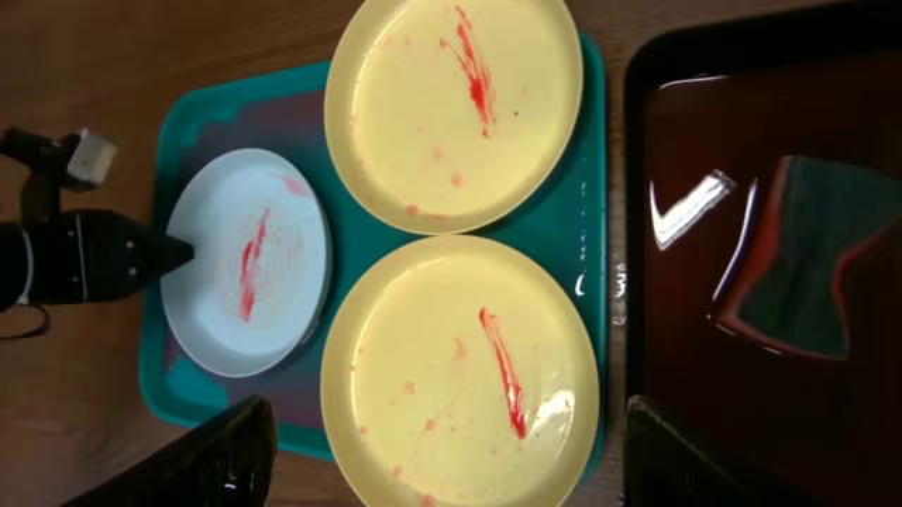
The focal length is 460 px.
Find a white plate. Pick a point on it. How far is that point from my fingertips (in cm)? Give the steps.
Where the fingertips would meet: at (445, 419), depth ≈ 9.5 cm
White plate: at (243, 296), depth ≈ 39.5 cm
Forward = object depth − fingertip depth = 39.5 − 9.5 = 30.0 cm
Right of the fingertips ≈ -17.6 cm
Down from the fingertips ≈ 0.4 cm
Distance = √(forward² + right² + down²) = √(30.0² + (-17.6)² + 0.4²) = 34.8 cm
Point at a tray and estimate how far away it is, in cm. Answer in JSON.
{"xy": [258, 111], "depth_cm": 41.2}
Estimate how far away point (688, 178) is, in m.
0.26
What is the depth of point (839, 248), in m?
0.23
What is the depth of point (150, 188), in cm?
46.9
